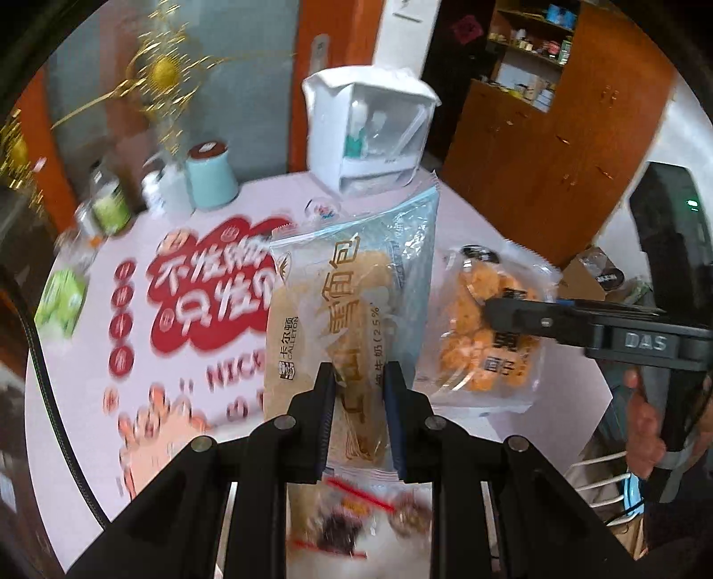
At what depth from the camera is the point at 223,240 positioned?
0.470m

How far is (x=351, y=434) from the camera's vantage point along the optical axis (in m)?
0.113

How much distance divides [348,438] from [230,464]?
63mm

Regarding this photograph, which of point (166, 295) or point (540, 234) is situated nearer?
point (166, 295)

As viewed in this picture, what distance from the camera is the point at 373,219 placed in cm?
11.3

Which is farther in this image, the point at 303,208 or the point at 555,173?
the point at 555,173

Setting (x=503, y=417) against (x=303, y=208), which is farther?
(x=303, y=208)

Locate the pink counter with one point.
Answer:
(89, 379)

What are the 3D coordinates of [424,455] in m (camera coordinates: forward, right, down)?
(0.069, 0.020, 0.044)

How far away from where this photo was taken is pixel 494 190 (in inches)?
68.41

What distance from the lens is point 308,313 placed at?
0.117 metres

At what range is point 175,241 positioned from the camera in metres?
0.453

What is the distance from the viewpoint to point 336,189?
22.00 inches

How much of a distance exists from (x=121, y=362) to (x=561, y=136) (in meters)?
2.127

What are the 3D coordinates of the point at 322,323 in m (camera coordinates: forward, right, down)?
(0.114, -0.013, 0.009)

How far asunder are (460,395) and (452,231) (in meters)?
0.520

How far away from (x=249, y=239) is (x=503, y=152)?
189.4 centimetres

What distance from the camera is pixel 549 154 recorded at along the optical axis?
1.221 m
